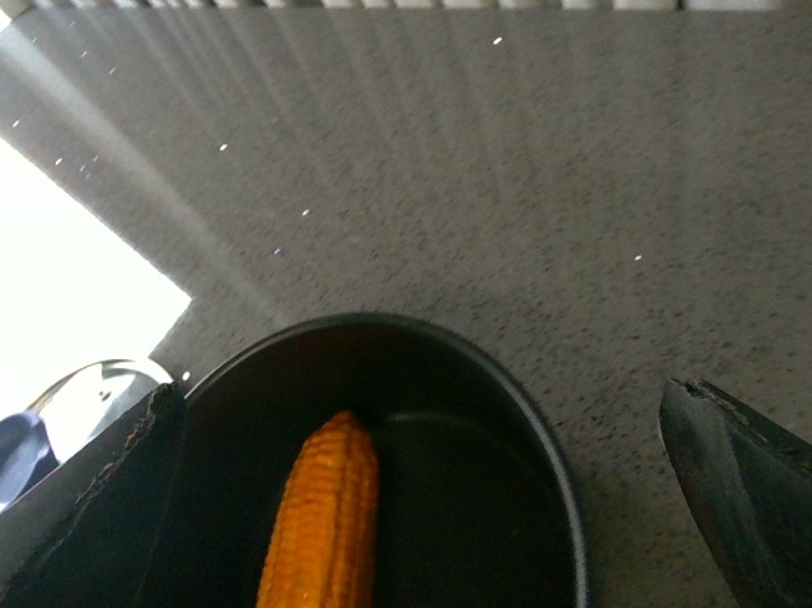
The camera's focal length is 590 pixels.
the corn at (319, 561) sideways distance from gripper ... 2.4 centimeters to the left
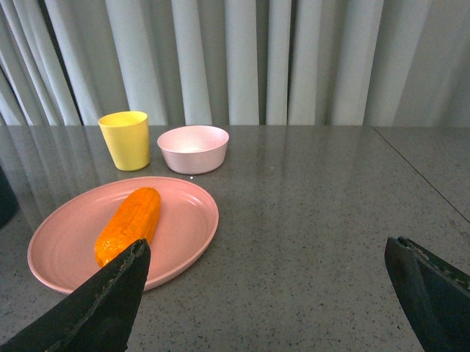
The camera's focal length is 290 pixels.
the plate at (61, 249) sideways distance from gripper ... 20.2 centimeters to the left
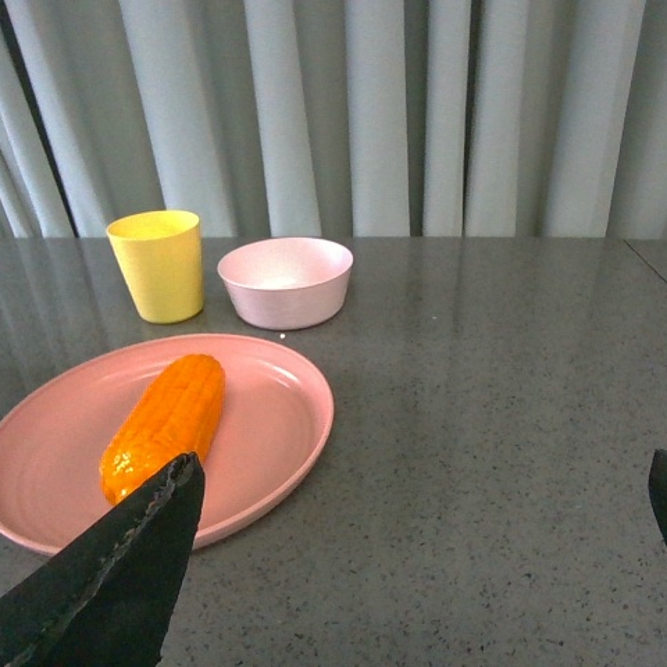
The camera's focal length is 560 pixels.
the plate at (38, 492) sideways distance from gripper ... 19.4 centimeters to the left
